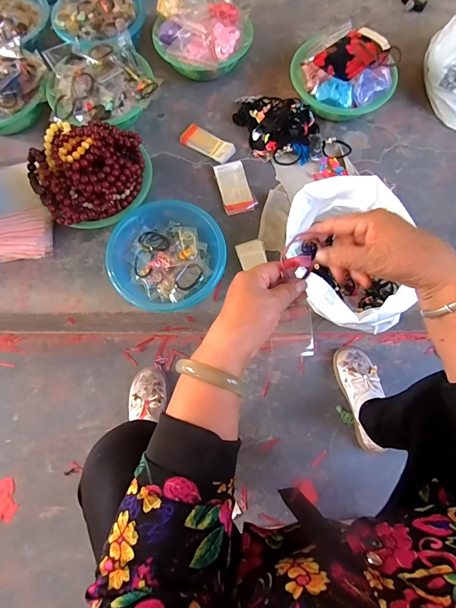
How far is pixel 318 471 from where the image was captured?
74.4cm

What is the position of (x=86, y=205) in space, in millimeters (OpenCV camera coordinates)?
(-278, -193, 641)

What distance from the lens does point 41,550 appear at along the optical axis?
2.374ft

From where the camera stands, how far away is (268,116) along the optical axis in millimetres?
732

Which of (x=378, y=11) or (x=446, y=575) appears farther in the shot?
(x=378, y=11)

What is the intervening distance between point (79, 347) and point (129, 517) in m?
0.647

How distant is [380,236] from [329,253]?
46 millimetres

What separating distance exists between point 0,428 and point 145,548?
734 mm

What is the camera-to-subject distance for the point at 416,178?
2.485 feet

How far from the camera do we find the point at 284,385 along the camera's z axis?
2.662 ft

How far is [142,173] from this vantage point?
0.681 meters

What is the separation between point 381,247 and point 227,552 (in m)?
0.302

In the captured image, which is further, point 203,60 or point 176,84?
point 176,84

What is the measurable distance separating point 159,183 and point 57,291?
0.332 meters

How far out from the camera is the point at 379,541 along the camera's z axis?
271 millimetres

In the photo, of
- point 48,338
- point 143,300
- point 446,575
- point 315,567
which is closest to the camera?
point 446,575

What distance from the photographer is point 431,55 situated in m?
0.788

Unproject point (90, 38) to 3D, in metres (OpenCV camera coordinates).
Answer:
(-0.329, -0.637, 0.784)

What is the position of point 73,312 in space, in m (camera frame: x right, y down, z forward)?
(-0.320, 0.018, 0.678)

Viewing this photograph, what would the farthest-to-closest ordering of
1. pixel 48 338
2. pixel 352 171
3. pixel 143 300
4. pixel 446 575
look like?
pixel 48 338
pixel 352 171
pixel 143 300
pixel 446 575

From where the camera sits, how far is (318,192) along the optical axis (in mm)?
610

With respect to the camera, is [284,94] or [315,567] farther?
[284,94]

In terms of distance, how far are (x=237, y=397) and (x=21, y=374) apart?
751mm
